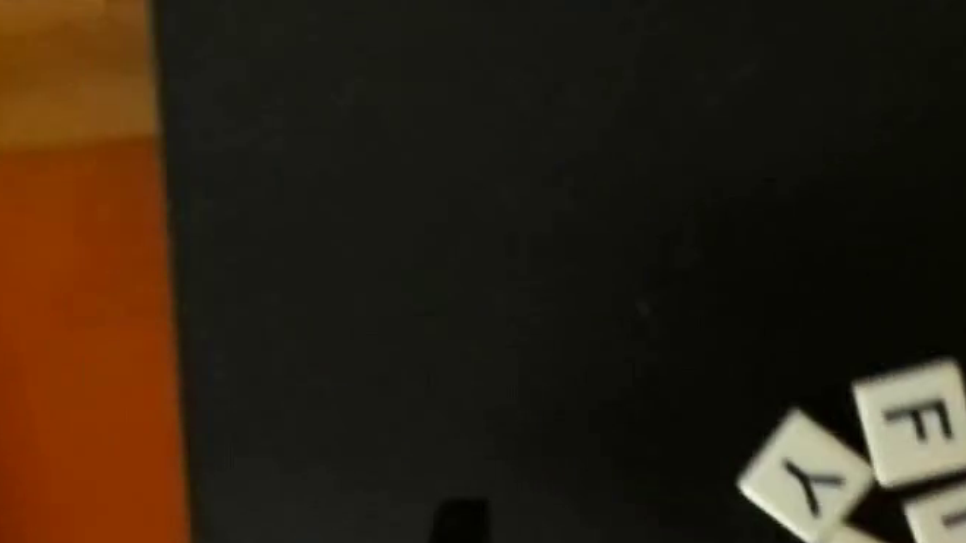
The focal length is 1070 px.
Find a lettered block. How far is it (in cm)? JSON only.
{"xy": [912, 403], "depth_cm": 20.1}
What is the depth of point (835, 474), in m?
0.205
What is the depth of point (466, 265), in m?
0.211
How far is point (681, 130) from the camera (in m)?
0.200
